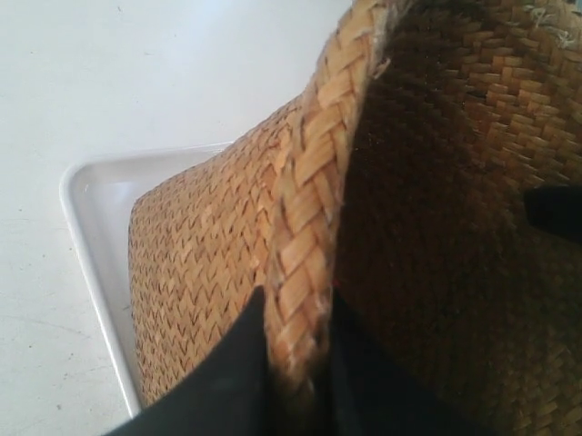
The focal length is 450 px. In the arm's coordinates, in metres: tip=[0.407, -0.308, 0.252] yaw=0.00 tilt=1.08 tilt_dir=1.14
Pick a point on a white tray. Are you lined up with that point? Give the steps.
White tray: pixel (102, 188)
Spot straight below the gripper: (54, 413)
Error right in the picture ≈ -0.009 m (measured parallel to the ground, though from here the point appears right of the landing spot)
Error up in the picture ≈ 0.156 m
Picture right, in the arm's axes = (cos(yaw), sin(yaw)) = (cos(0.00), sin(0.00)) = (1.000, 0.000)
Picture up, in the arm's axes = (-sin(yaw), cos(yaw)) = (0.000, 1.000)
Move = error right · picture right + error up · picture up = -0.009 · (1.000, 0.000) + 0.156 · (0.000, 1.000) = (-0.009, 0.156) m
Goal = tip + move = (0.407, -0.308) + (-0.009, 0.156) = (0.398, -0.152) m
Length of the move = √((-0.009)² + 0.156²) = 0.156 m
Lined up (within 0.02 m)? 0.156 ≥ 0.02, so no
